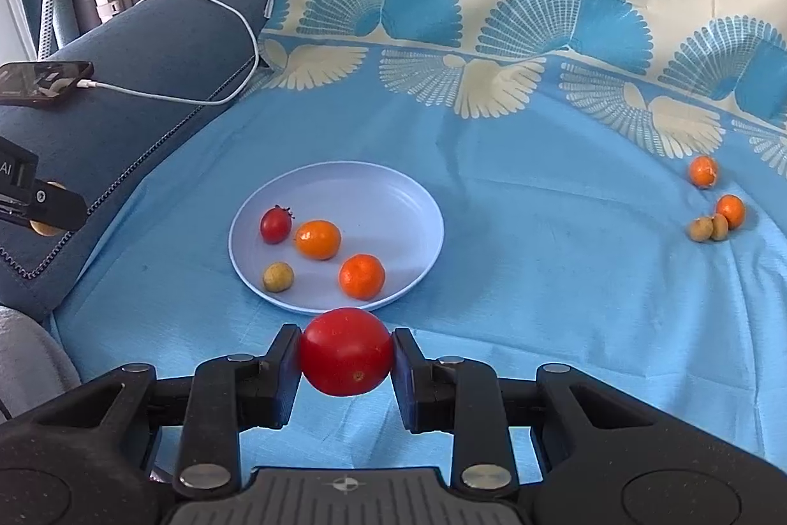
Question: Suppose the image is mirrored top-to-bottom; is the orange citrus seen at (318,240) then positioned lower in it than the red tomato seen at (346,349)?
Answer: Yes.

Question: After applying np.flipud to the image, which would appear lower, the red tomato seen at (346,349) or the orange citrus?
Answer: The orange citrus.

